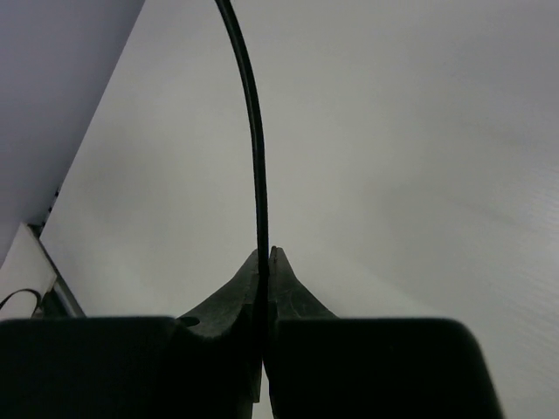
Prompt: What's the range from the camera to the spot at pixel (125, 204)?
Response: 425 mm

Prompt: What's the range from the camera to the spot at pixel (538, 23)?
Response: 207 mm

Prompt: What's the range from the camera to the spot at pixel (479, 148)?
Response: 211 mm

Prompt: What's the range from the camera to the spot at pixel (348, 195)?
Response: 255 mm

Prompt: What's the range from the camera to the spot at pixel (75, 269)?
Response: 460 mm

